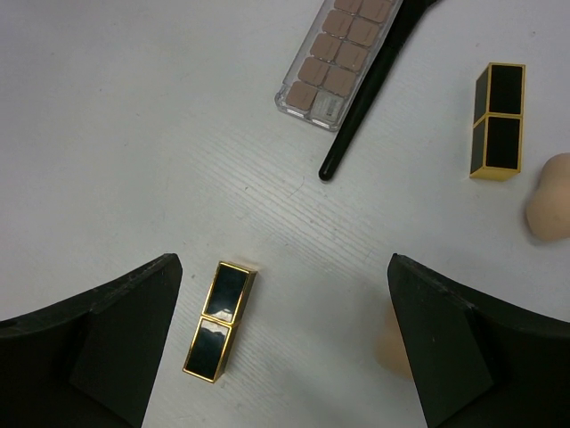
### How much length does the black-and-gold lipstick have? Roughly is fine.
0.07 meters

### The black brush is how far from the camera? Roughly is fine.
0.25 meters

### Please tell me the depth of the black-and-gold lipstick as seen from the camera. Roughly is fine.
0.22 meters

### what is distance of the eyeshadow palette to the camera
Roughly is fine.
0.25 meters

